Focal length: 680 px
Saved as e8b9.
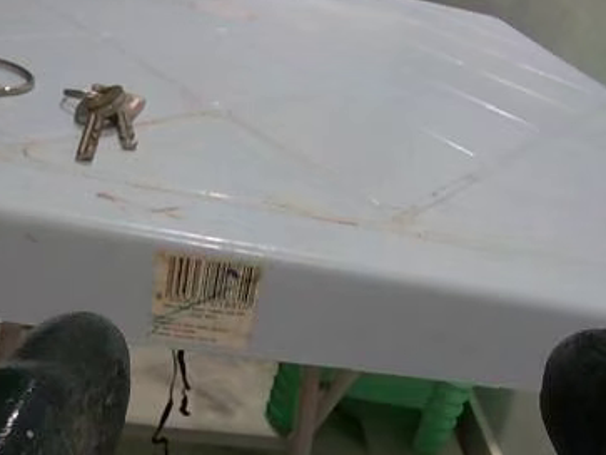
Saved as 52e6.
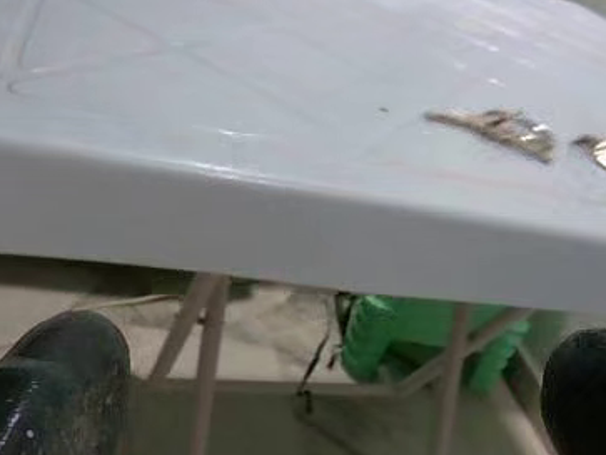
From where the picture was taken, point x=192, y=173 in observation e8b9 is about 25 cm away.
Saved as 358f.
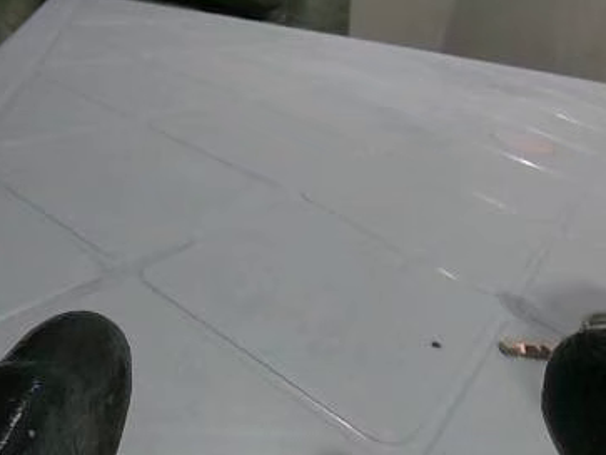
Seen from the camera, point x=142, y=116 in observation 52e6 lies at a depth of 26 cm.
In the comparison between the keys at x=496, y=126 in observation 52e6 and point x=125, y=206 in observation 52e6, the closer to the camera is point x=125, y=206 in observation 52e6.
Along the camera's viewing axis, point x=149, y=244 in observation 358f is 24 cm out.
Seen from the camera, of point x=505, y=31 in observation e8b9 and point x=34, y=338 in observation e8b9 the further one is point x=505, y=31 in observation e8b9.
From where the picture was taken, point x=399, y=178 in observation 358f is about 38 cm away.
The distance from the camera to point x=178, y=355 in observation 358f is 18 cm.
